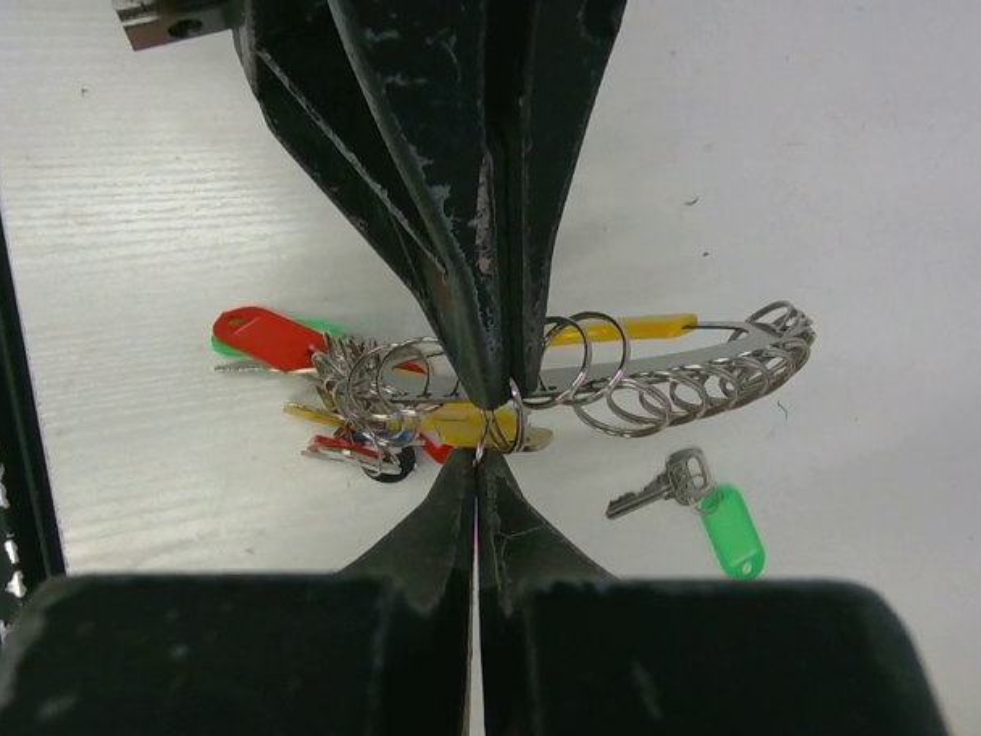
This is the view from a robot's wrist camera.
Suppose the robot spins its wrist half a turn around the camera's viewing axis. Would the red tag at (x=257, y=331) then appear left or right of the green-tagged key at (x=734, y=539)?
Answer:
right
With a horizontal ruler's zero at the left edge of the photo, which has the larger reading, the red tag at (x=257, y=331) or the green-tagged key at (x=734, y=539)?
Answer:
the green-tagged key
Sweeping upward from the bottom border of the picture, would the red tag at (x=257, y=331) be reached after the green-tagged key at (x=734, y=539)?
Answer:
yes
